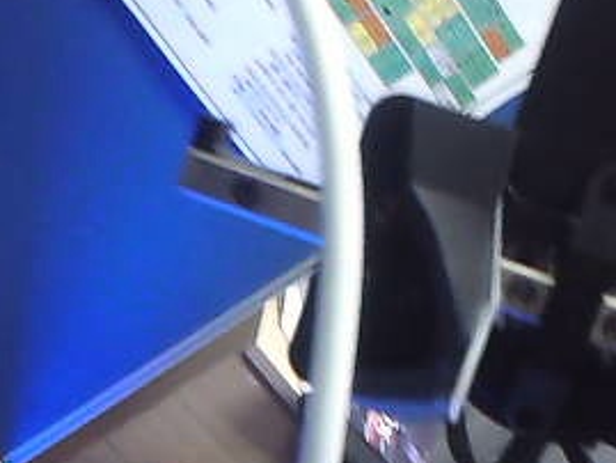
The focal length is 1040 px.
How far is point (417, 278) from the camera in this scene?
0.193 metres

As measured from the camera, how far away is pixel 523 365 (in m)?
0.213

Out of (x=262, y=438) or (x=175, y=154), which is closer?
(x=175, y=154)

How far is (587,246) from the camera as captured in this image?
20.4 centimetres

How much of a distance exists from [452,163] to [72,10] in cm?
40.1

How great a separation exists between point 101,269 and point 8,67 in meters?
0.122

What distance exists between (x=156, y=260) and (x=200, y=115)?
0.089 meters

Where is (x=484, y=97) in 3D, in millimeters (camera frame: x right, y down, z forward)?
(96, -73, 557)

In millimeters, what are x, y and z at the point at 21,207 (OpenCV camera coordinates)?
(-157, -14, 596)

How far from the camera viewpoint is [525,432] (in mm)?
218

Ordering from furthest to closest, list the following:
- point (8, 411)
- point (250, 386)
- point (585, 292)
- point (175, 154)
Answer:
1. point (250, 386)
2. point (8, 411)
3. point (175, 154)
4. point (585, 292)

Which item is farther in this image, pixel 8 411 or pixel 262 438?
pixel 262 438

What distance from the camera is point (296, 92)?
0.556 meters

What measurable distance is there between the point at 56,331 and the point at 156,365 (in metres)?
0.060

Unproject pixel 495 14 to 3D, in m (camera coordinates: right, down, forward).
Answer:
(0.100, -0.116, 0.544)

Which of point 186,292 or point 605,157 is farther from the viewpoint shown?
point 186,292

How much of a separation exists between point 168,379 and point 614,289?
4.758 feet

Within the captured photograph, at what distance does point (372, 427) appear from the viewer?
162.1cm

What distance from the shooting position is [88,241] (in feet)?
1.971

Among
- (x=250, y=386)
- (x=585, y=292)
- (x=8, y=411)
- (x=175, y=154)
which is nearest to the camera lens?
(x=585, y=292)

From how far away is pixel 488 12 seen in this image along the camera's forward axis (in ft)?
1.784

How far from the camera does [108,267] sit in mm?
606

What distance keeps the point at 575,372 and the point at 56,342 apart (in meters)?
0.463
